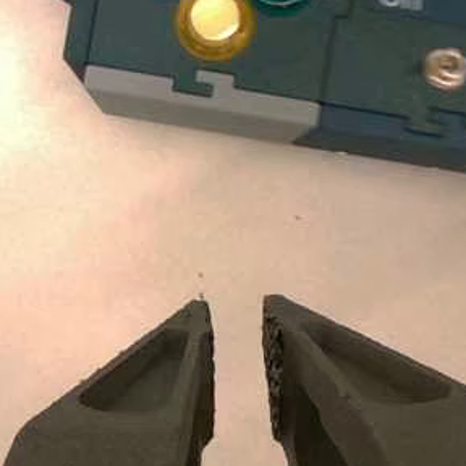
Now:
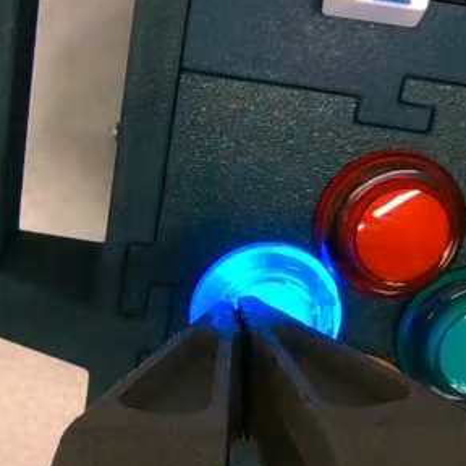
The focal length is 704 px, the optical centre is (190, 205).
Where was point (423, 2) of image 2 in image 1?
out of view
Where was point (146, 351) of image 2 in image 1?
out of view
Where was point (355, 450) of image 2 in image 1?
on the gripper
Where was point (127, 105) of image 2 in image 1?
out of view
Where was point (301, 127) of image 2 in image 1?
out of view
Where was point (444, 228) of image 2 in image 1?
out of view
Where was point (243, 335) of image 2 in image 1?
on the gripper
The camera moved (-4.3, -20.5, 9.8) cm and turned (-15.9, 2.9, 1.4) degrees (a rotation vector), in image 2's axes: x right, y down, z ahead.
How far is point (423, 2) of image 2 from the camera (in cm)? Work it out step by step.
Match in image 1: out of view, so can't triangulate
Estimated depth ≈ 12.8 cm
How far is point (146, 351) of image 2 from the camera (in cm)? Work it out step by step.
Match in image 1: out of view, so can't triangulate
Estimated depth ≈ 15.6 cm
